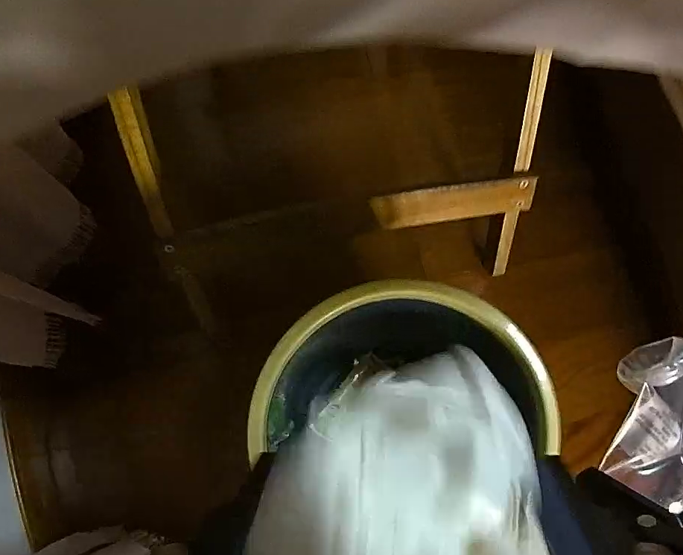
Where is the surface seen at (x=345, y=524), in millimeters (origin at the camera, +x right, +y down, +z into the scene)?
(0, 47, 79)

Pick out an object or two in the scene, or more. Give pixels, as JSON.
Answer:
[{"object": "bin", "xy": [403, 290]}]

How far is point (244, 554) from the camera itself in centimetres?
8.1

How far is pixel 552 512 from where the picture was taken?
82mm

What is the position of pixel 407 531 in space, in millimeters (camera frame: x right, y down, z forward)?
(12, 48, 77)

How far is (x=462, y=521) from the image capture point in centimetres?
7.9

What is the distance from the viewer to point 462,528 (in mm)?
78

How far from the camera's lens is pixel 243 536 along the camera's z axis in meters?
0.083

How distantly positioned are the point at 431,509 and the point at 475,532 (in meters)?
0.010

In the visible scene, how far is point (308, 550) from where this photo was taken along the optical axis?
7.7cm

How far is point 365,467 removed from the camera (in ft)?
0.285

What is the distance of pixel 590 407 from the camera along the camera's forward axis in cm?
61.7
